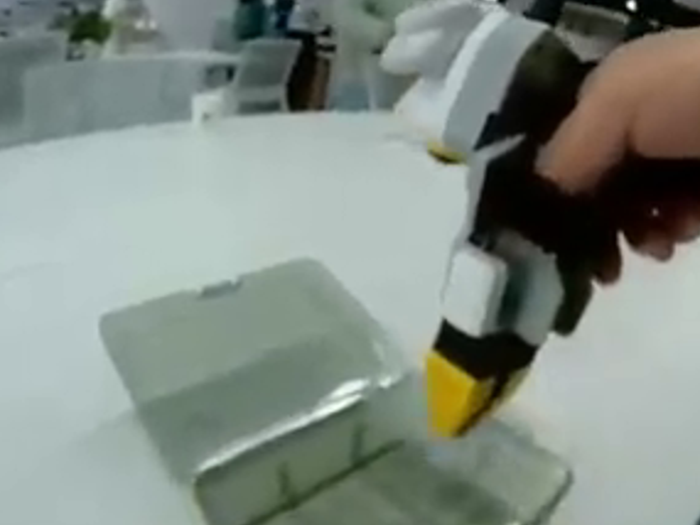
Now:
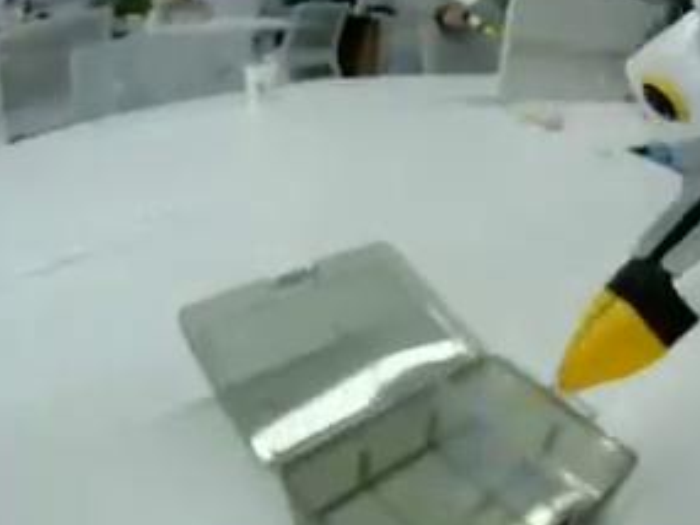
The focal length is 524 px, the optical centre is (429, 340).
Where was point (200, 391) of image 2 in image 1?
[121, 405]
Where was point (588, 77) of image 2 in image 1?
hidden
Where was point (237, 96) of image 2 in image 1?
[182, 125]
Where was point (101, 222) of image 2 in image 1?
[39, 239]
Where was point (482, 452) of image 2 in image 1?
[411, 471]
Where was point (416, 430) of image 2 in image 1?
[341, 448]
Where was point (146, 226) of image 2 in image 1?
[82, 246]
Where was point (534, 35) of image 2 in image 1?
hidden
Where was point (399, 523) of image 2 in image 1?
out of view
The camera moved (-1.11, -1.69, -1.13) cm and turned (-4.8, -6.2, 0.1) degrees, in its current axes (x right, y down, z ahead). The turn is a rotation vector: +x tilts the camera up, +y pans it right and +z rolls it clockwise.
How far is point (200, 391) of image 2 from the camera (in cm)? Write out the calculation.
Match in image 1: (121, 405)
Lens distortion: too large to triangulate
Depth by eye ~ 34.1 cm
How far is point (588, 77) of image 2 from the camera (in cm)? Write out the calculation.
Match in image 1: hidden, so can't triangulate
Depth by eye ~ 136.6 cm
